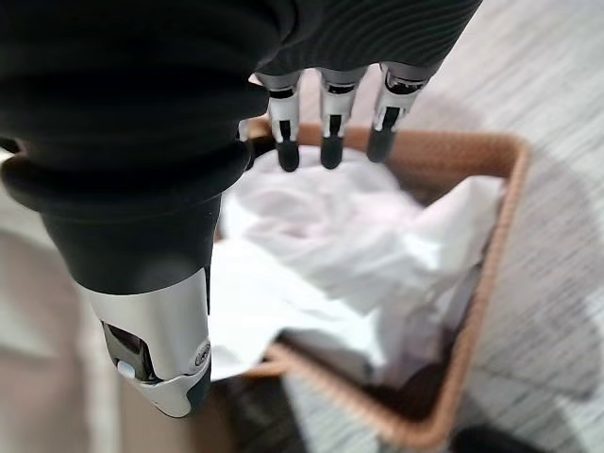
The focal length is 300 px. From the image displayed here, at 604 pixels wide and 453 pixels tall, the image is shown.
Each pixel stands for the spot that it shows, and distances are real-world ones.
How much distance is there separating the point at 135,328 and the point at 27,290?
1.374 ft

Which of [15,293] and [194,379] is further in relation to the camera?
[15,293]

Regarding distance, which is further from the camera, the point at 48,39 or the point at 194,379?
the point at 194,379

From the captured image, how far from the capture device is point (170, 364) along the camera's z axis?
76mm

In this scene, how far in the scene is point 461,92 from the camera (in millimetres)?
660

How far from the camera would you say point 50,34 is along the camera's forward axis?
3.3 cm

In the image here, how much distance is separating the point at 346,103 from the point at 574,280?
0.477 metres

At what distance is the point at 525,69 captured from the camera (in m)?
0.627

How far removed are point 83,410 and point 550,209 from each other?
2.308 feet

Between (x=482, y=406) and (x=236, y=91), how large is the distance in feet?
1.639

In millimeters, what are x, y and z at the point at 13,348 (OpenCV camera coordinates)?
(-292, 115, 314)

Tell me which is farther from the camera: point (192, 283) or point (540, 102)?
point (540, 102)

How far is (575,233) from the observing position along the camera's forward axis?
457 millimetres

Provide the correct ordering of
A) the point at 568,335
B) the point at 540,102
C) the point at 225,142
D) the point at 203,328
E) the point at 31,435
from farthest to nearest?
1. the point at 540,102
2. the point at 568,335
3. the point at 31,435
4. the point at 203,328
5. the point at 225,142

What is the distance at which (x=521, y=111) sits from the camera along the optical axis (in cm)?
58.3

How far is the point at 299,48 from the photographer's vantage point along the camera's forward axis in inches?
3.47

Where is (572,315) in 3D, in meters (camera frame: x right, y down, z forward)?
(0.390, 0.103, 0.406)

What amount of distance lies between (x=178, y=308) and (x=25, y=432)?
0.345 m

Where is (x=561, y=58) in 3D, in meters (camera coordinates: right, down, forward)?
(0.569, -0.382, 0.609)

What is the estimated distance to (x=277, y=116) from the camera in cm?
16.2

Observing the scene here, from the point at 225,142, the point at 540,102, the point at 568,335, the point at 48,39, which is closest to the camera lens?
the point at 48,39

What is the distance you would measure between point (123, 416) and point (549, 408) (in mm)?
505

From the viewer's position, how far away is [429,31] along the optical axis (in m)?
0.083
